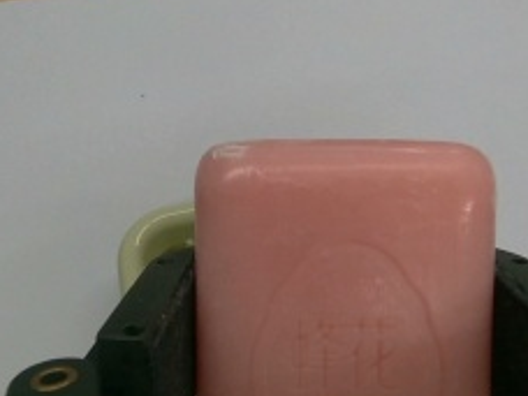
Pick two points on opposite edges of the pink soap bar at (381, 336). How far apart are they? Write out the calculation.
True size ≈ 4.7 cm
Opposite edges: (200, 336), (489, 336)
Apparent size = 489 - 200 = 289 px
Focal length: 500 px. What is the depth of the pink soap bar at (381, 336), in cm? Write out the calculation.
Depth = focal length × true size / apparent size = 500 × 4.7 / 289 = 8.1 cm
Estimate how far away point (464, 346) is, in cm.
7.9
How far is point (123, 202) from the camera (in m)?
0.216
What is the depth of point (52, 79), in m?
0.247
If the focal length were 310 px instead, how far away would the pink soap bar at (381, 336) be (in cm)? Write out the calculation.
Depth = focal length × true size / apparent size = 310 × 4.7 / 289 = 5.0 cm
